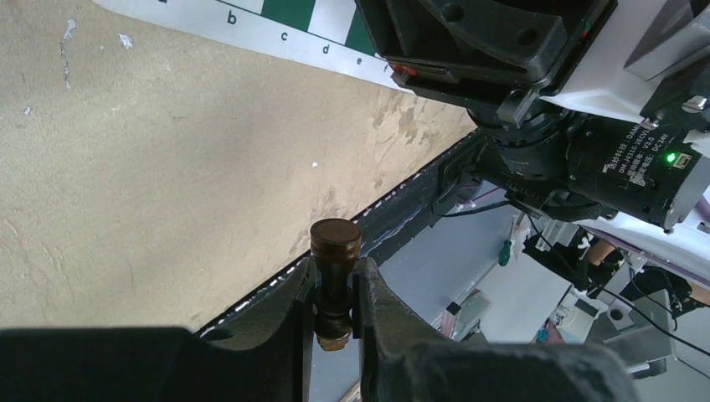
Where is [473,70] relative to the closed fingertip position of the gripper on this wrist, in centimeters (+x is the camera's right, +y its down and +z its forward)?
(5.9, -8.6, 1.5)

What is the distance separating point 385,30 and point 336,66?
0.260ft

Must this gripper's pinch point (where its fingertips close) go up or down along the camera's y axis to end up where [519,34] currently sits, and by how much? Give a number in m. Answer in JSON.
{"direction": "up", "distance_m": 0.092}

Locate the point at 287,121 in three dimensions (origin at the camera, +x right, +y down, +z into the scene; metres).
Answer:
(-0.054, -0.062, 0.269)

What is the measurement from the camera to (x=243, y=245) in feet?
0.986

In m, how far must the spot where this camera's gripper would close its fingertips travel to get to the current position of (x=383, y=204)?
0.282

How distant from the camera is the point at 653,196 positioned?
0.176 m

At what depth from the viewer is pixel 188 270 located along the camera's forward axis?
0.894 feet

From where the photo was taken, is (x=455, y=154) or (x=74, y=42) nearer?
(x=74, y=42)

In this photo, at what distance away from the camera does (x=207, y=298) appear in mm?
301

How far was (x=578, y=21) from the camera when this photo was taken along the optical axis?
5.58 inches

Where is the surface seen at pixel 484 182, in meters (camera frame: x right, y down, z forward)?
(0.219, -0.038, 0.634)

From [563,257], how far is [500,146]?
1.350 m

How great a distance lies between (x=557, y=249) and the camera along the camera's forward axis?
1401 millimetres

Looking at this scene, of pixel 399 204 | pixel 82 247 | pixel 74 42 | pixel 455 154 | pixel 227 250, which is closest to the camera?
pixel 74 42

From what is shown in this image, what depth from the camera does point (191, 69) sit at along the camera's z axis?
0.662 feet

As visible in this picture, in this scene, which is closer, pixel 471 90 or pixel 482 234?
pixel 471 90

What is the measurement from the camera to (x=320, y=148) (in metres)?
0.309

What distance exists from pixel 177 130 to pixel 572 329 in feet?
11.204

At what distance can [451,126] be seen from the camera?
46.1 cm

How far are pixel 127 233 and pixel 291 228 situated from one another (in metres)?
0.139

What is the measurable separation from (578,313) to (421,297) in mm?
2901

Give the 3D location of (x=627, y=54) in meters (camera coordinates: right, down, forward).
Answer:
(0.101, -0.057, 0.135)

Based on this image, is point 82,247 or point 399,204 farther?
point 399,204

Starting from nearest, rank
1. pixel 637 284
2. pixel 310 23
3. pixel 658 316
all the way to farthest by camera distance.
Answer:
1. pixel 310 23
2. pixel 658 316
3. pixel 637 284

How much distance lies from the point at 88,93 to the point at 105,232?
83 mm

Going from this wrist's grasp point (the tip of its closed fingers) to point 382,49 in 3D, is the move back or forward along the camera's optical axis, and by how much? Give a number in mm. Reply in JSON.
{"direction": "forward", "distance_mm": 59}
